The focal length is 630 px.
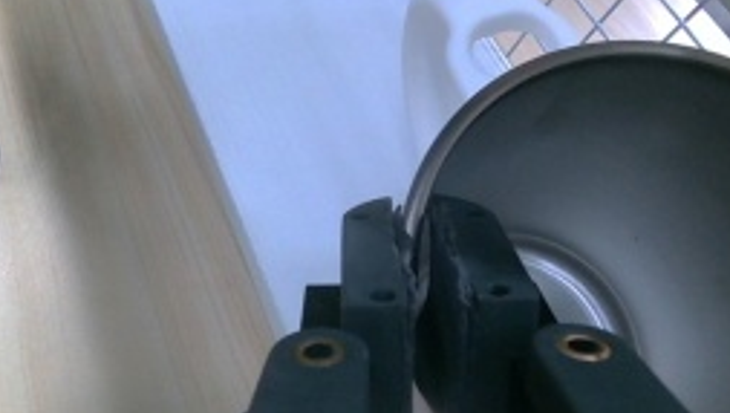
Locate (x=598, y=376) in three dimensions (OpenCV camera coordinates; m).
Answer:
(0.024, 0.017, 0.064)

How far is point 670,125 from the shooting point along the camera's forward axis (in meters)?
0.134

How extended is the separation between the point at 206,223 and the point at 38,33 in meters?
0.100

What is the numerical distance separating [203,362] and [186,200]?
0.058 m

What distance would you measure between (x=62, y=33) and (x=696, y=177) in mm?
221

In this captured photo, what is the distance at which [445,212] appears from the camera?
0.344 feet

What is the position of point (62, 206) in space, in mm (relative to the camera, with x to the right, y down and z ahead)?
(-97, 0, 200)

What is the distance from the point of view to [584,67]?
0.400ft

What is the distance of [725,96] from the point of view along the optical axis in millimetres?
121

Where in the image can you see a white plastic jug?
(477, 33)

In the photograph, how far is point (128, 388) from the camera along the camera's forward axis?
177mm

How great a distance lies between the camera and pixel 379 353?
0.077m

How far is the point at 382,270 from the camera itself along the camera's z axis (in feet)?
0.279

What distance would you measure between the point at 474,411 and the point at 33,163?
0.180 metres

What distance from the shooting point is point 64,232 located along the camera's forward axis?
196 mm

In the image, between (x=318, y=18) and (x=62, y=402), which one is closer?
(x=62, y=402)

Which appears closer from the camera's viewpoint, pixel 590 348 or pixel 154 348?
pixel 590 348

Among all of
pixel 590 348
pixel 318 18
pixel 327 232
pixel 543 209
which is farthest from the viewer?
pixel 318 18

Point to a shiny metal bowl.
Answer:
(682, 244)
